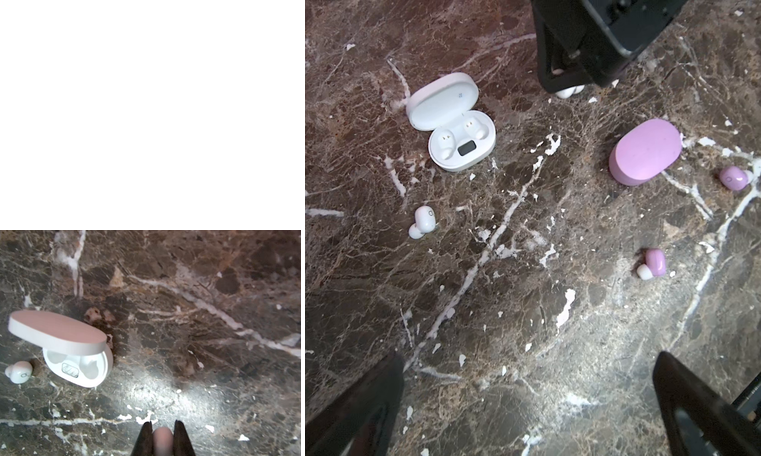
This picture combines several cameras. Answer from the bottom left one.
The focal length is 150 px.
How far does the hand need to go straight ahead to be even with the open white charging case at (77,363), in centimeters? 4.1 centimeters
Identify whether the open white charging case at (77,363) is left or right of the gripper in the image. Left
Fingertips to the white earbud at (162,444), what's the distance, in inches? 0.3 inches
